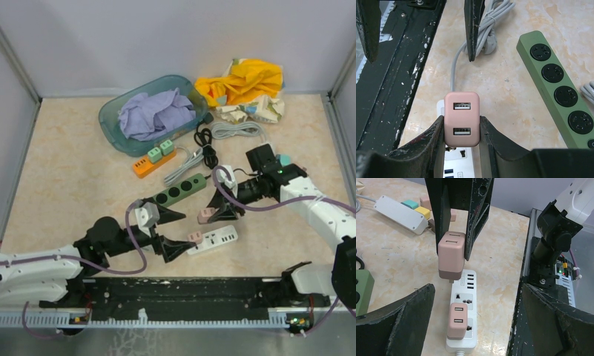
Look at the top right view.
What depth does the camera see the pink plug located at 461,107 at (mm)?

125

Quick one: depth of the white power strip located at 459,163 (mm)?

250

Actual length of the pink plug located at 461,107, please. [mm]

38

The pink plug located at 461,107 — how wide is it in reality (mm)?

24

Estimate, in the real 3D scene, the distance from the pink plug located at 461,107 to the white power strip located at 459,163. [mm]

154

